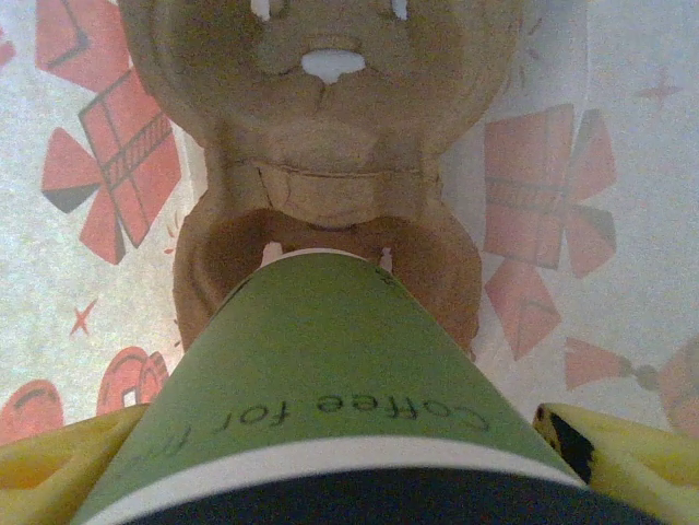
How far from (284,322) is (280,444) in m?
0.030

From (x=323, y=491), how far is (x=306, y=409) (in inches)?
0.47

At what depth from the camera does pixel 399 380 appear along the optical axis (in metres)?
0.061

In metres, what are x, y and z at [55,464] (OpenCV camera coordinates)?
(-0.045, 0.031, 0.066)

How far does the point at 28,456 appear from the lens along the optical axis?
0.066 m

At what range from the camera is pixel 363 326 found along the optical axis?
7.4cm

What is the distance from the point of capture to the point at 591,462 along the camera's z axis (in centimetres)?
6.7

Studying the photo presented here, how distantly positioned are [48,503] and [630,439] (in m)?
0.086

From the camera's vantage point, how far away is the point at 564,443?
0.253 ft

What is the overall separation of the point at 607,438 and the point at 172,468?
0.218 ft

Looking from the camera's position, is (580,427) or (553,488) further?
(580,427)

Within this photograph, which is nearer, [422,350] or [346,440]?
[346,440]

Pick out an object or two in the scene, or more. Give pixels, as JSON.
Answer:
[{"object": "brown cardboard carrier", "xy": [328, 164]}]

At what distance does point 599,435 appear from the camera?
0.070m

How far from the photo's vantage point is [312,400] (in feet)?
0.179

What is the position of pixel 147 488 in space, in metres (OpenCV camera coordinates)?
(-0.024, 0.027, 0.052)

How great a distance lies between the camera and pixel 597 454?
67 mm
